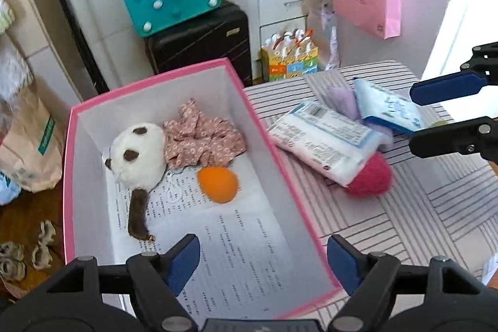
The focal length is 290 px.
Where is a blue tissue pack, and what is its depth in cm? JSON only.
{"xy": [379, 106], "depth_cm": 37.4}
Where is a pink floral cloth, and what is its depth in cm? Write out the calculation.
Pixel: (195, 139)
Edges: (173, 168), (222, 119)
Span in pixels = √((222 − 173)² + (168 − 119)²) = 69 px
True span ≈ 9.0 cm
Depth = focal length × true span ÷ span in pixels = 290 × 9.0 ÷ 69 = 37.8 cm
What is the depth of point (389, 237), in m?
0.320
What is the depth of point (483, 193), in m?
0.344
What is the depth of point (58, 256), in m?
0.939
